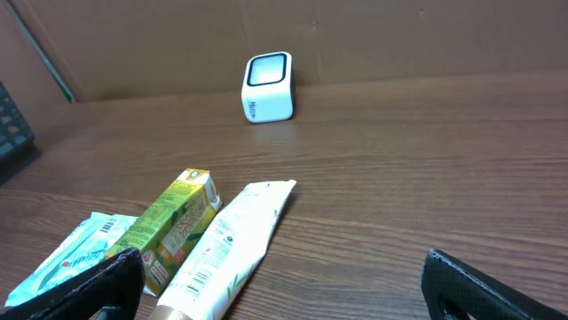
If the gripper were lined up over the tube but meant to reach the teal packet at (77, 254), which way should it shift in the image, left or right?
Left
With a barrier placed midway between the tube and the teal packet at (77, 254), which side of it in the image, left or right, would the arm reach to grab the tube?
Right
